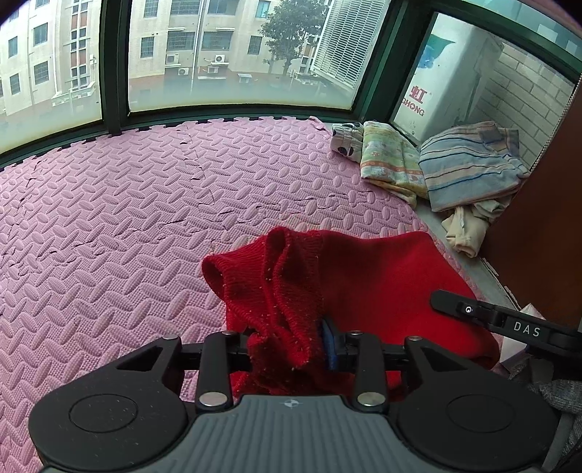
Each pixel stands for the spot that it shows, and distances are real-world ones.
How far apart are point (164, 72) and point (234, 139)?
219mm

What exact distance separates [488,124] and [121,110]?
2.330 ft

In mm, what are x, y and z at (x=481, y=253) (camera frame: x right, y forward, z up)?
(324, 381, 5)

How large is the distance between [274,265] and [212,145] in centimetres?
35.8

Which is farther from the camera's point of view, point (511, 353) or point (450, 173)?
point (450, 173)

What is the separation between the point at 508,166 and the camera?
0.331 m

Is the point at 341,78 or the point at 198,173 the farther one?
the point at 341,78

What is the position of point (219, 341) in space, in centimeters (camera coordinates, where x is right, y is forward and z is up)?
(-2.6, 9.2, -3.1)

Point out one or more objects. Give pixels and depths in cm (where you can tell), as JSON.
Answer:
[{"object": "window", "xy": [236, 54]}, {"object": "red knit sweater", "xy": [382, 276]}, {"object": "striped garment", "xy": [469, 163], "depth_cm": 37.7}, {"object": "pink foam floor mat", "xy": [120, 225], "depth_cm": 26.6}, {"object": "floral cloth", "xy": [389, 159], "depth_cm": 43.4}]

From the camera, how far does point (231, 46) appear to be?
41.2 centimetres

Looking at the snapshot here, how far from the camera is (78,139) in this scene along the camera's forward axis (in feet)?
1.193

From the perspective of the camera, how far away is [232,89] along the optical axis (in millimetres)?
496

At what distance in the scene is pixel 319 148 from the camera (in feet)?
1.570

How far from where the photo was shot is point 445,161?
0.411 m

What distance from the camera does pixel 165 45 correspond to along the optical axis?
350mm

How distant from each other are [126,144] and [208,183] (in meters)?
0.200

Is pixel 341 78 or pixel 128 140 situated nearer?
pixel 128 140

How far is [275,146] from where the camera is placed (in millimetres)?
447
